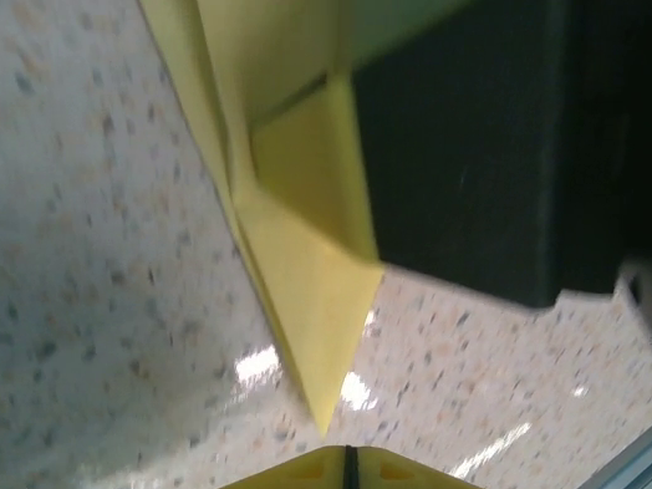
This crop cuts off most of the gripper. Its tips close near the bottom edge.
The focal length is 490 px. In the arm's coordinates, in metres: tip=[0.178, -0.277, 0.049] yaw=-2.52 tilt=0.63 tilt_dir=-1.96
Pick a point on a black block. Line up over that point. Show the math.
Black block: at (482, 144)
Spot straight below the gripper: (271, 403)
Offset right in the picture ~ 0.015 m
Offset up in the picture ~ 0.061 m
Picture right, in the arm's axes = (cos(yaw), sin(yaw)) = (cos(-2.52), sin(-2.52)) = (-0.813, -0.582)
Picture up, in the arm's axes = (-sin(yaw), cos(yaw)) = (0.582, -0.813)
Move = offset right * picture right + offset up * picture up = 0.015 * (-0.813, -0.582) + 0.061 * (0.582, -0.813) = (0.023, -0.058) m
New position = tip + move = (0.178, -0.277) + (0.023, -0.058) = (0.201, -0.335) m
Length of the move = sqrt(0.023**2 + (-0.058)**2) = 0.062 m
Lined up before the move (within 0.02 m)? 0.062 >= 0.02, so no
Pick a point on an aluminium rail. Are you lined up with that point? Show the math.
Aluminium rail: at (643, 482)
Spot straight below the gripper: (271, 403)
Offset right in the picture ~ 0.190 m
Offset up in the picture ~ -0.078 m
Picture right, in the arm's axes = (cos(yaw), sin(yaw)) = (cos(-2.52), sin(-2.52)) = (-0.813, -0.582)
Picture up, in the arm's axes = (-sin(yaw), cos(yaw)) = (0.582, -0.813)
Move = offset right * picture right + offset up * picture up = 0.190 * (-0.813, -0.582) + (-0.078) * (0.582, -0.813) = (-0.200, -0.047) m
New position = tip + move = (0.178, -0.277) + (-0.200, -0.047) = (-0.022, -0.324) m
Length of the move = sqrt((-0.200)**2 + (-0.047)**2) = 0.205 m
Lined up (within 0.02 m)? 0.205 >= 0.02, so no
